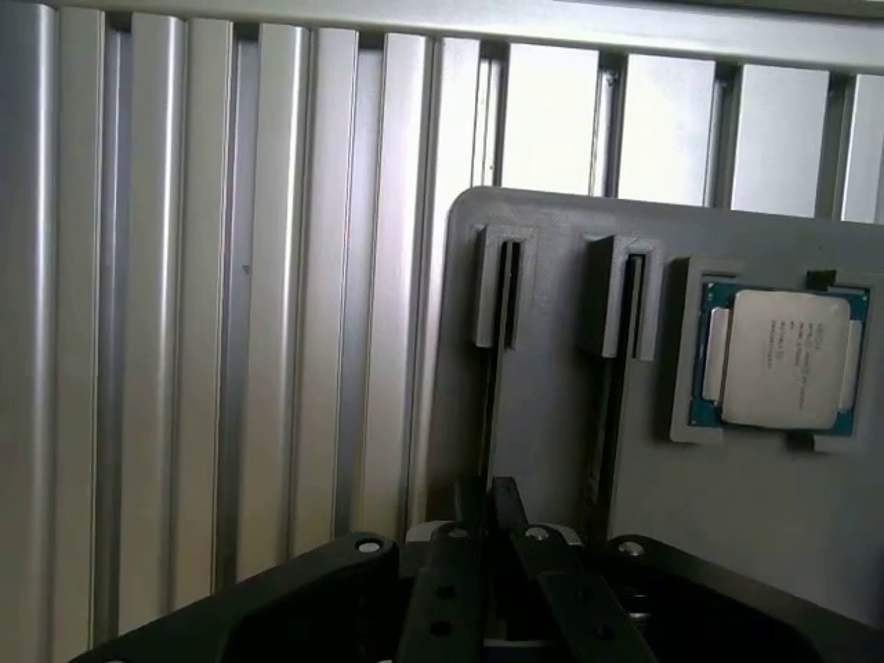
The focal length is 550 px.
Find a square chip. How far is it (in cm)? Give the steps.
Position in the image: (778, 352)
Edge pixels: (698, 353), (857, 365)
Size in pixels = √((857 − 698)² + (365 − 353)²) = 159 px
Actual size ≈ 5.1 cm
Depth = focal length × actual size ÷ size in pixels = 550 × 5.1 ÷ 159 = 17.6 cm
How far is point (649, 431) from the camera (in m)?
0.177
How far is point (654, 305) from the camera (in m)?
0.152
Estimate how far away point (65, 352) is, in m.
0.176
